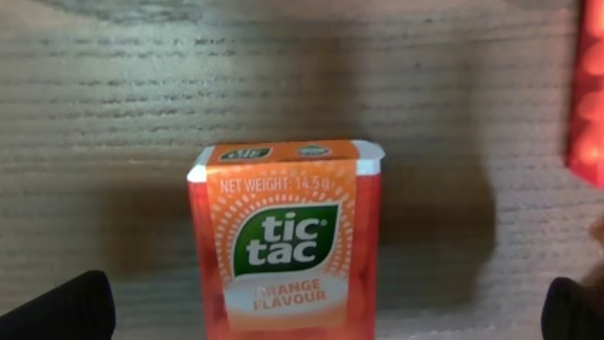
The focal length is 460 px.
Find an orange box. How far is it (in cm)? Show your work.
Position in the image: (282, 196)
Edges: (201, 264), (375, 264)
Apparent span = 375 - 201 = 174 px
Real span ≈ 3.6 cm
Distance = focal length × real span / apparent span = 460 × 3.6 / 174 = 9.5 cm
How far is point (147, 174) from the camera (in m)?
0.101
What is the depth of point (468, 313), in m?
0.114
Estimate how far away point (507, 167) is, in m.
0.106
